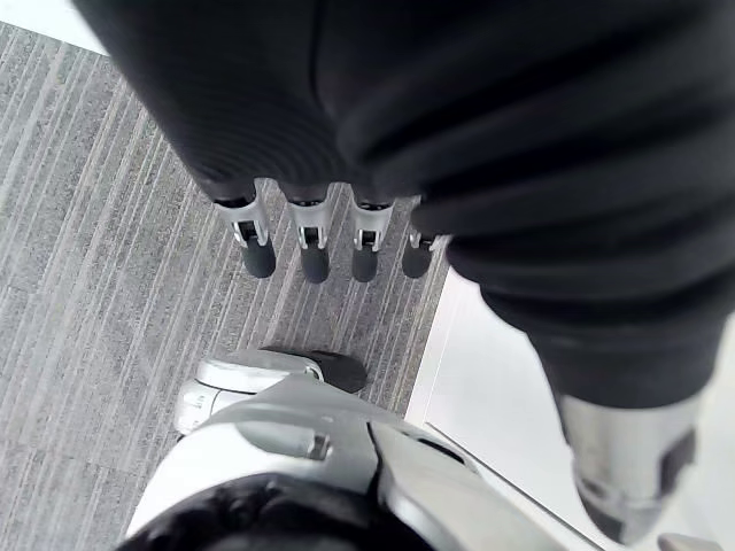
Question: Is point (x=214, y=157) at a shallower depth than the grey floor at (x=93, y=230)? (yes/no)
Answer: Yes

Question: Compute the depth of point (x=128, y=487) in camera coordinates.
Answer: Approximately 529 millimetres

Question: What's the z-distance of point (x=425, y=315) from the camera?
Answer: Approximately 610 millimetres

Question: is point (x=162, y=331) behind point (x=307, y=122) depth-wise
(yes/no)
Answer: Yes

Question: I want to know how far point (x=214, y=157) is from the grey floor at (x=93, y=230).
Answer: Approximately 605 millimetres

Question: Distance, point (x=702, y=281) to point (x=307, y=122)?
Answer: Approximately 79 millimetres

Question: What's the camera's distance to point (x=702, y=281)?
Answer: Approximately 61 millimetres

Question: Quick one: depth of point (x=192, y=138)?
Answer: Approximately 77 millimetres

